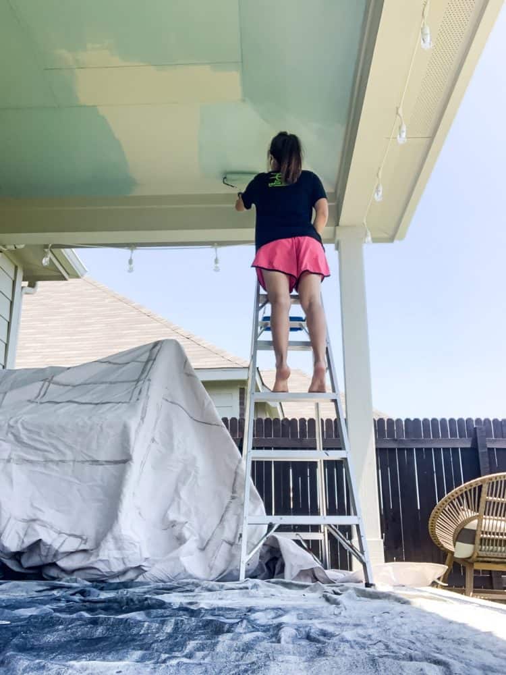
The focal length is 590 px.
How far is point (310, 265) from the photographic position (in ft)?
9.00

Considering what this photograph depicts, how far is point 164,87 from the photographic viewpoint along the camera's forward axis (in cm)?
325

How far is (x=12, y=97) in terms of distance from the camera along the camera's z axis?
3328 millimetres

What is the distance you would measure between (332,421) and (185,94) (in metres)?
3.31

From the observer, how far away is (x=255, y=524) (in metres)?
2.12

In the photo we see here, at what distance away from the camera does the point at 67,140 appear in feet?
12.1

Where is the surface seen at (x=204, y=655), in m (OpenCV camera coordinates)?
(-0.08, 0.53, 0.99)

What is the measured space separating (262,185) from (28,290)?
339 centimetres

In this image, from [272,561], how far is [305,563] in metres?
0.17

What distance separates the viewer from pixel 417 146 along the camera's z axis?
133 inches

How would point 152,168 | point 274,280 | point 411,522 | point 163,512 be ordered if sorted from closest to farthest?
point 163,512
point 274,280
point 152,168
point 411,522

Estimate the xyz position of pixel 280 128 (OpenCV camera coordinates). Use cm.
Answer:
(17, -126, 358)

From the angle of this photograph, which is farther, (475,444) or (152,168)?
(475,444)

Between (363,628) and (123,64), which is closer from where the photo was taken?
(363,628)

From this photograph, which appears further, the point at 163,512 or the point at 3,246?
the point at 3,246

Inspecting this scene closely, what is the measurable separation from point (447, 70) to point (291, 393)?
1741 millimetres

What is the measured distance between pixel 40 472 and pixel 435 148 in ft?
8.86

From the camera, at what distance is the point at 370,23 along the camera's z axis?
263cm

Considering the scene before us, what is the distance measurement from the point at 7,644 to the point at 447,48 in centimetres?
284

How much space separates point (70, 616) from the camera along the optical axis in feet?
4.30

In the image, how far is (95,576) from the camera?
195 cm

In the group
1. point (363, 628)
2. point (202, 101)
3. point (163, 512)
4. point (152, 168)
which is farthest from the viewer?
point (152, 168)

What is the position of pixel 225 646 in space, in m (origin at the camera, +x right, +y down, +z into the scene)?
(-0.05, 0.55, 1.04)
